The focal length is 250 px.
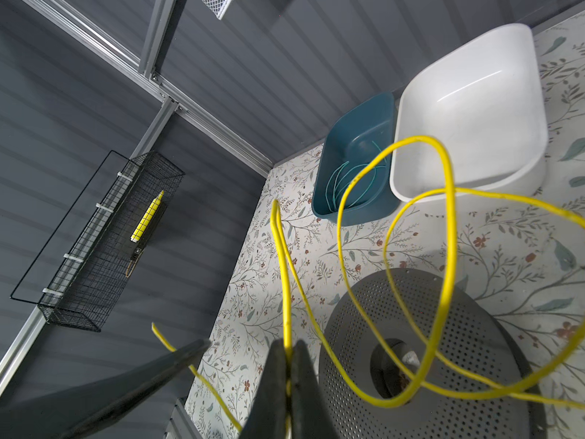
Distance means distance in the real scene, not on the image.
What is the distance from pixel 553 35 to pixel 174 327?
94.1 centimetres

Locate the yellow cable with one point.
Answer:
[419,140]

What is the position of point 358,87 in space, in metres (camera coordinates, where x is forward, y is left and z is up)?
(0.566, -0.152, 0.287)

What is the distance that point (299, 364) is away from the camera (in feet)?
0.256

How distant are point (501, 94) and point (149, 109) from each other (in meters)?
0.818

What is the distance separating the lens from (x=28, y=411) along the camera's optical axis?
0.093 m

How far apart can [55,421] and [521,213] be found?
40.5cm

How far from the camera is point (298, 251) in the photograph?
1.840ft

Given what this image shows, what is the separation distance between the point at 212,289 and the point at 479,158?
72.8 cm

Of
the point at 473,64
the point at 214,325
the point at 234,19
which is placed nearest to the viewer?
the point at 473,64

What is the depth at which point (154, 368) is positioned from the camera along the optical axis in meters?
0.110

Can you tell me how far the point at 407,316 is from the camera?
25.9 cm

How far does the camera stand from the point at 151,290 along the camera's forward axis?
0.674 meters

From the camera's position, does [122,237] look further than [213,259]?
No

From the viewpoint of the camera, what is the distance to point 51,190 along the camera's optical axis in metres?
0.564

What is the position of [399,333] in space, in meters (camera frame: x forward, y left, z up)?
(0.261, -0.111, -0.112)

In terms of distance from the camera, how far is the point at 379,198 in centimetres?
37.6

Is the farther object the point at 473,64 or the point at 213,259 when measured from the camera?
the point at 213,259
